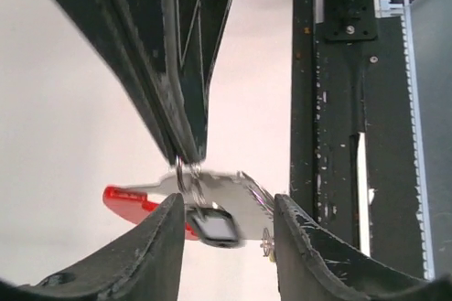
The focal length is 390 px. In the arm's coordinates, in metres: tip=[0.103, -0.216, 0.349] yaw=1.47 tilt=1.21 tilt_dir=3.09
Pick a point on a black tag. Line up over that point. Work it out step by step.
Black tag: at (215, 226)
Spot straight below the gripper: (230, 203)
Error right in the image ≈ -0.007 m
Error up in the image ≈ -0.008 m
Image right, in the arm's axes = (cos(yaw), sin(yaw)) = (cos(1.47), sin(1.47)) = (0.101, 0.995)
Image up, in the arm's axes = (-sin(yaw), cos(yaw)) = (-0.995, 0.101)
Move = error right × image right + error up × image up = -0.007 × (0.101, 0.995) + (-0.008) × (-0.995, 0.101) = (0.007, -0.008) m
Target = tip + move = (0.103, -0.216) + (0.007, -0.008) = (0.110, -0.224) m
Length of the move = √(0.007² + (-0.008)²) = 0.011 m
Lined up already (within 0.02 m)? 0.011 < 0.02, so yes
